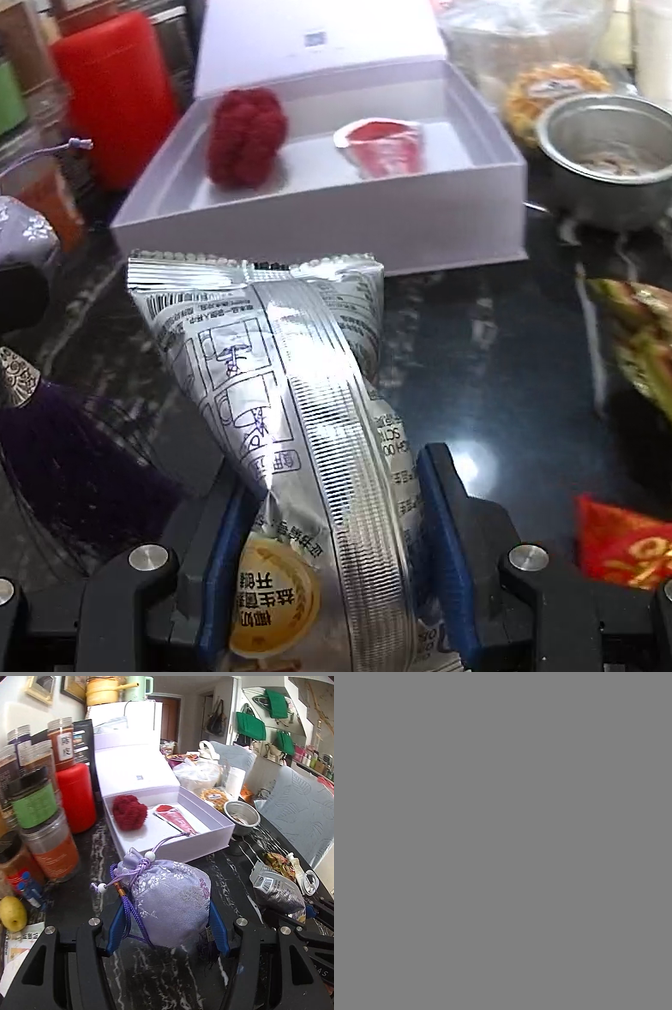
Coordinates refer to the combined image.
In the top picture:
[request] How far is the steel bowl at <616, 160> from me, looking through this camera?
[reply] 30.4 cm.
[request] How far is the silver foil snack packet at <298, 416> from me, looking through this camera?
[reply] 9.3 cm.
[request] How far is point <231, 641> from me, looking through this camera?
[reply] 7.7 cm.
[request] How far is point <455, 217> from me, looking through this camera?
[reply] 25.9 cm.
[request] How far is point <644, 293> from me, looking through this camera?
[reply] 17.2 cm.
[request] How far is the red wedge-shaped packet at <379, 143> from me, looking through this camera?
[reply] 37.8 cm.
